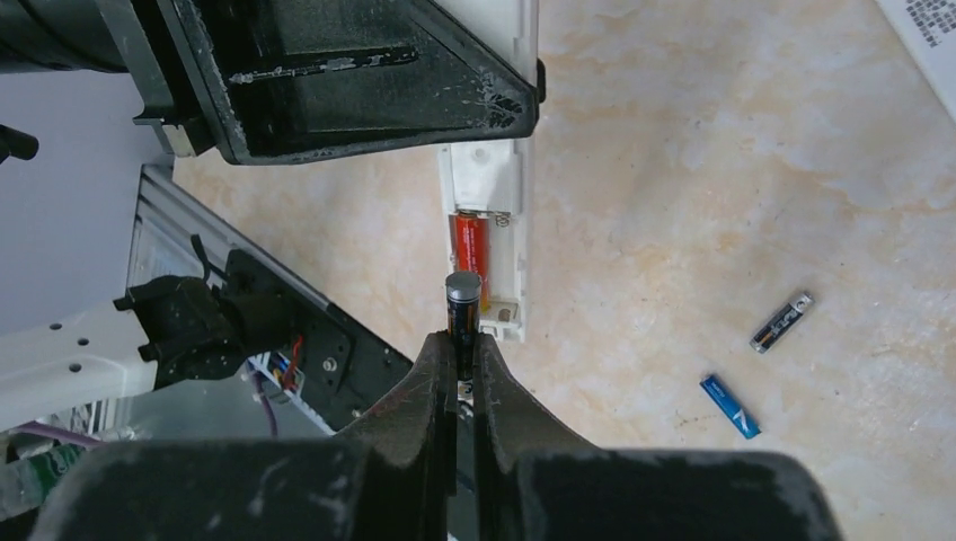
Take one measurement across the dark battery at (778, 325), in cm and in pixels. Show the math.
Actual size: about 4.2 cm
Endpoints: (755, 349), (809, 294)
Size in pixels = sqrt((809 - 755)^2 + (349 - 294)^2) = 77 px
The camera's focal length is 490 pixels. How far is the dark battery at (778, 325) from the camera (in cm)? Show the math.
Distance = focal length * actual size / size in pixels = 490 * 4.2 / 77 = 26.7 cm
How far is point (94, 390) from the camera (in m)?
0.342
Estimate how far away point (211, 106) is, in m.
0.126
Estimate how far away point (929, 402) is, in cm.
25.7
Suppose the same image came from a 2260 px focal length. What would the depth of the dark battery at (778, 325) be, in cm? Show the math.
Distance = focal length * actual size / size in pixels = 2260 * 4.2 / 77 = 123.3 cm
